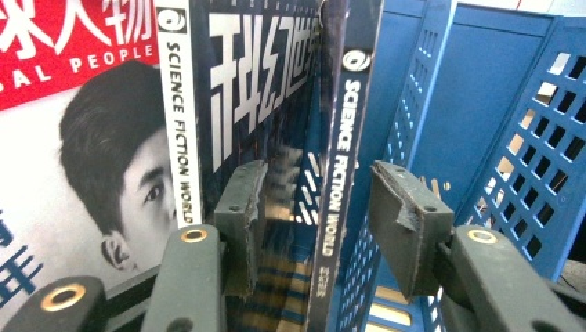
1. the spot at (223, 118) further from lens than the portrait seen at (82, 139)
No.
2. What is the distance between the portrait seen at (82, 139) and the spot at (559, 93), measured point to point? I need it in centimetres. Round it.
26 cm.
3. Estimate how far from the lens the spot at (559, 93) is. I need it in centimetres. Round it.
18 cm.
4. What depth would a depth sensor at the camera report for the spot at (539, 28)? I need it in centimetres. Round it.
20 cm.
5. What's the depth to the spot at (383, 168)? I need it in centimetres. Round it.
10 cm.
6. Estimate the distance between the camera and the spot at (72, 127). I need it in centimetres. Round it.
13 cm.
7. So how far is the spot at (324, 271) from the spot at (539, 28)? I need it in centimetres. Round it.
24 cm.
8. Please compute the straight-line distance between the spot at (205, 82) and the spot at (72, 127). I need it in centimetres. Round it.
11 cm.
